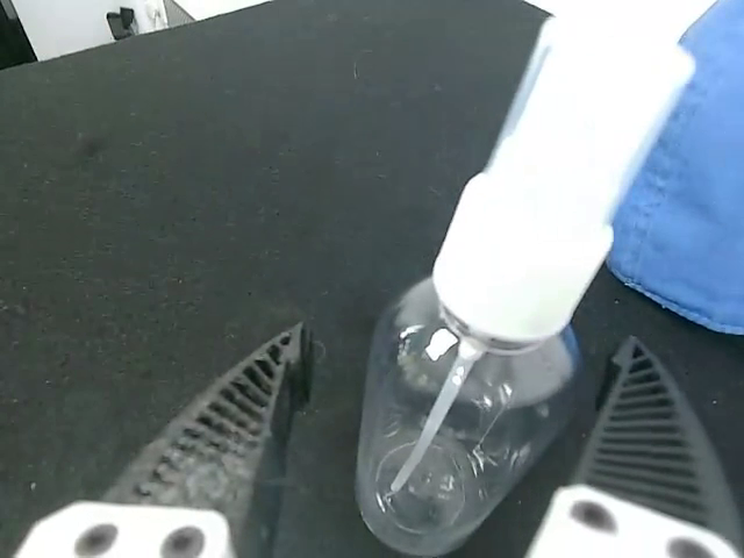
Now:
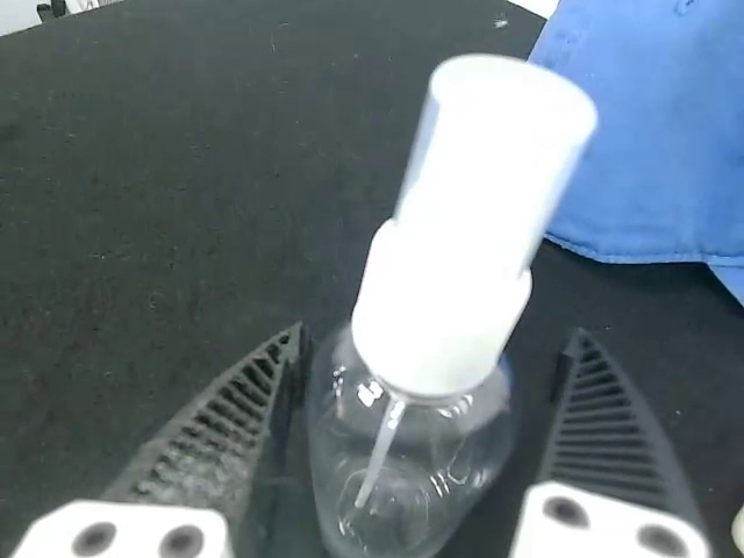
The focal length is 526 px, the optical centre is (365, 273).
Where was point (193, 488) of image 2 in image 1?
on the gripper
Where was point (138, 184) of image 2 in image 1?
[219, 207]
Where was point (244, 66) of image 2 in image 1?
[325, 91]
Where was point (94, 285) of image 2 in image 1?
[174, 311]
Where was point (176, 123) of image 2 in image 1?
[256, 146]
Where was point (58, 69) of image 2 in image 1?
[143, 84]
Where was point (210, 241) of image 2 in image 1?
[290, 272]
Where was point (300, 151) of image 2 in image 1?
[381, 182]
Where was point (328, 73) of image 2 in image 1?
[409, 102]
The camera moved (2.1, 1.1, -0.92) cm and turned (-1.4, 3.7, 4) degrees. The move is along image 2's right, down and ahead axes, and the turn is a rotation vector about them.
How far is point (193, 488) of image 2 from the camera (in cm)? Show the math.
In image 1: it moves with the camera, so can't triangulate
Depth by eye ≈ 8.5 cm
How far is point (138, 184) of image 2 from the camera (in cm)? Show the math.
In image 1: (219, 207)
Lens distortion: small
Corrected for the turn = (219, 207) rotated by (1.4, -3.7, -4) degrees = (176, 204)
Shift in x = 176 - 138 = 38 px
Pixels from centre = 176 - 365 = -189 px
Depth = (focal length * move right - pixels from centre * move ahead) / shift = (526 * 2.1 - (-189) * (-0.92)) / 38 = (1104.6 - 173.88) / 38 = 930.72 / 38 = 24.5 cm
